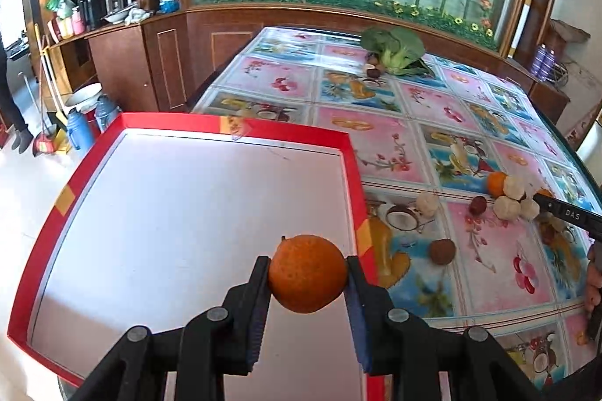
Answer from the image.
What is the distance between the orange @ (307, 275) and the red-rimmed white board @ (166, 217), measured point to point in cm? approximately 15.5 centimetres
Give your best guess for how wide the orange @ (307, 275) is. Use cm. approximately 3.1 centimetres
